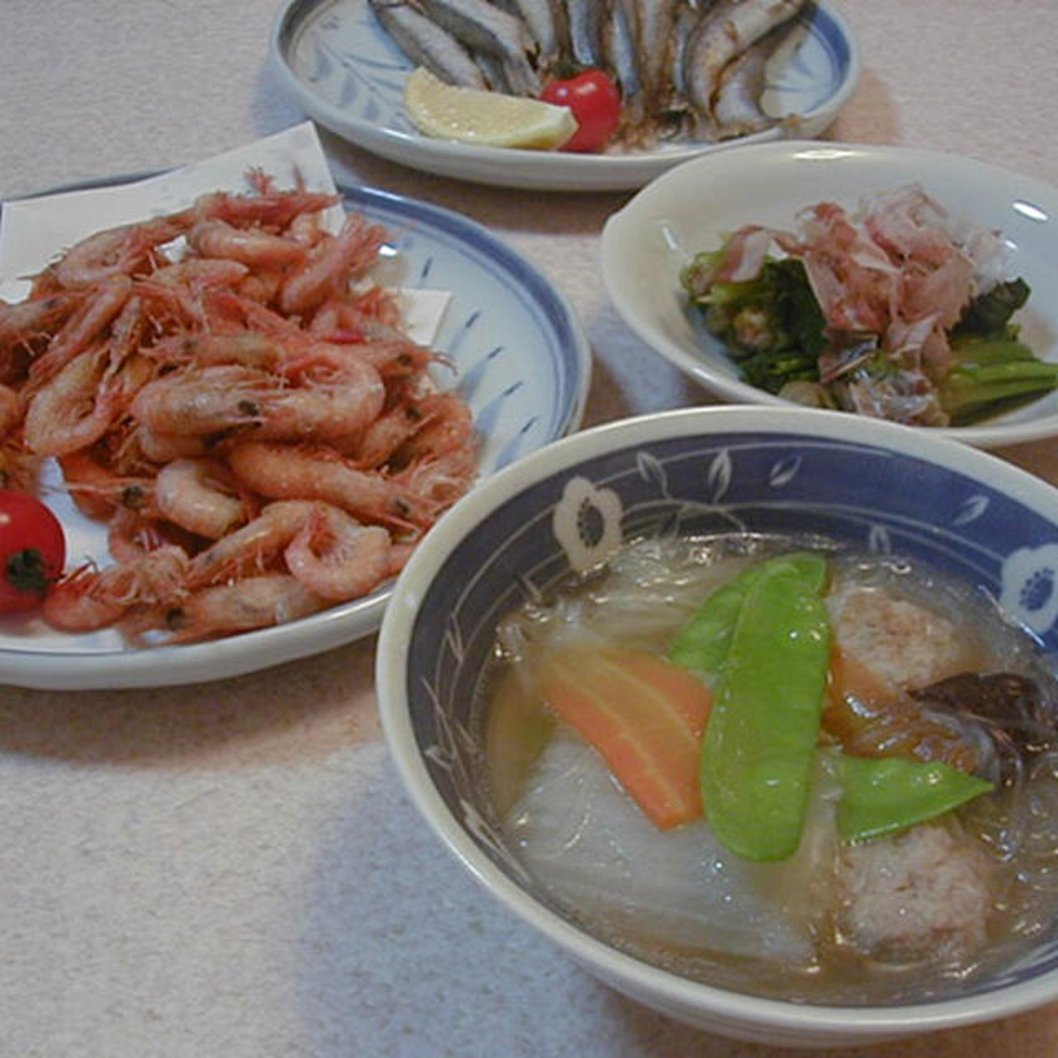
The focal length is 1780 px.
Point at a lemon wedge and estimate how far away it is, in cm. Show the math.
Pixel: (485, 114)
Edges: (404, 98), (572, 133)
Span in the image = √((572 − 404)² + (133 − 98)²) = 172 px
Actual span ≈ 5.5 cm
Depth = focal length × actual span ÷ span in the image = 1780 × 5.5 ÷ 172 = 56.9 cm
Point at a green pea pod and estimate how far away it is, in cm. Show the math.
Pixel: (767, 713)
Edges: (748, 858), (791, 557)
Span in the image = √((791 − 748)² + (858 − 557)²) = 304 px
Actual span ≈ 5.7 cm
Depth = focal length × actual span ÷ span in the image = 1780 × 5.7 ÷ 304 = 33.4 cm
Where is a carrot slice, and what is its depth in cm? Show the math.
Pixel: (637, 723)
Edges: (576, 650), (701, 812)
Span in the image = √((701 − 576)² + (812 − 650)²) = 205 px
Actual span ≈ 4.0 cm
Depth = focal length × actual span ÷ span in the image = 1780 × 4.0 ÷ 205 = 34.7 cm
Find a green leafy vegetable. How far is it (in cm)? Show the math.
Pixel: (800, 339)
Edges: (691, 303), (1055, 386)
Span in the image = √((1055 − 691)² + (386 − 303)²) = 373 px
Actual span ≈ 9.8 cm
Depth = focal length × actual span ÷ span in the image = 1780 × 9.8 ÷ 373 = 46.8 cm
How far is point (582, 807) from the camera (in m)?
0.337
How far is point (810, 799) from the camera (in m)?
0.330
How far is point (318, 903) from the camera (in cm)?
36.6
